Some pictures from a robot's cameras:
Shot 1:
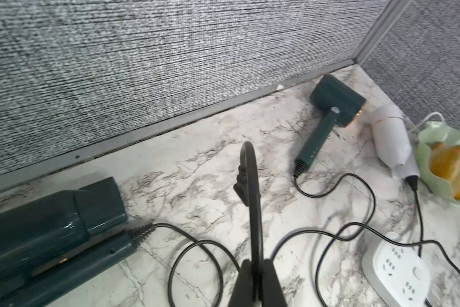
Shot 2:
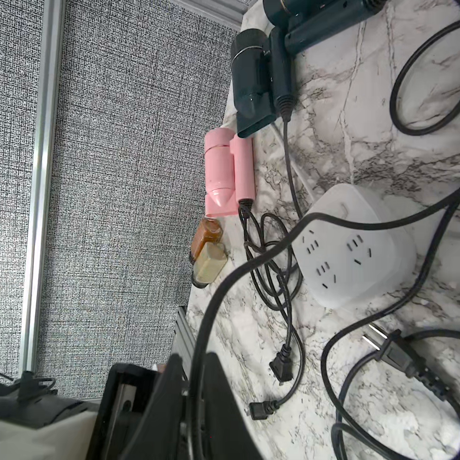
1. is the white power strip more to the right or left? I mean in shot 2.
right
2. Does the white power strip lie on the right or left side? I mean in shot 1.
right
